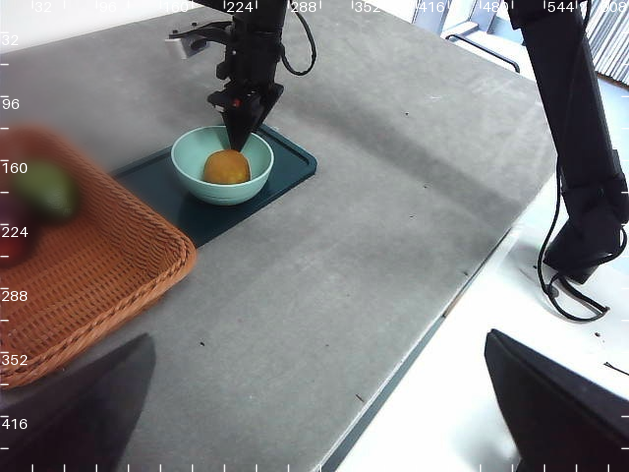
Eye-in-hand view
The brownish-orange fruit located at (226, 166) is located 17.6 inches from the end effector's fingertips.
